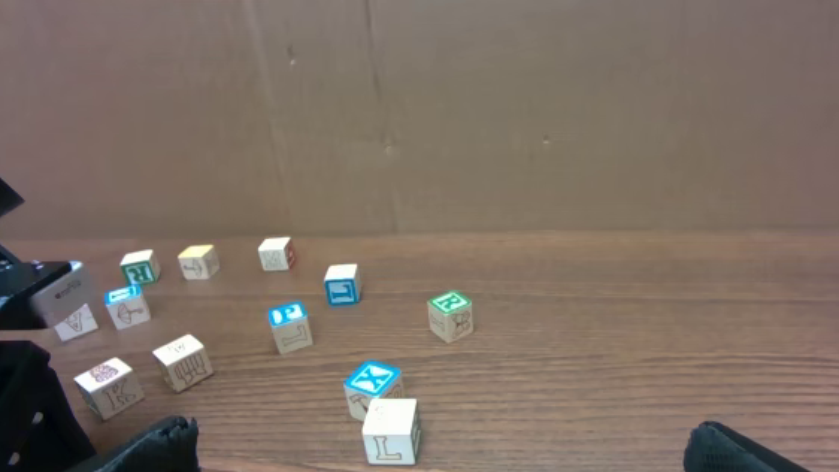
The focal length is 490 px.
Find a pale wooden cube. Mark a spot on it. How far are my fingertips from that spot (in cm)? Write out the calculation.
Where the fingertips would meet: at (454, 444), depth ~ 9.5 cm
Pale wooden cube: at (109, 387), depth ~ 35.7 cm
Forward = object depth - fingertip depth = 35.7 - 9.5 = 26.2 cm
Right of the fingertips ~ -25.7 cm
Down from the fingertips ~ 5.5 cm
Distance = sqrt(forward**2 + right**2 + down**2) = sqrt(26.2**2 + (-25.7)**2 + 5.5**2) = 37.1 cm
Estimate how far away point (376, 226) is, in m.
0.65
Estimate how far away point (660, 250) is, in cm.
54.9
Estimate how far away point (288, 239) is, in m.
0.57
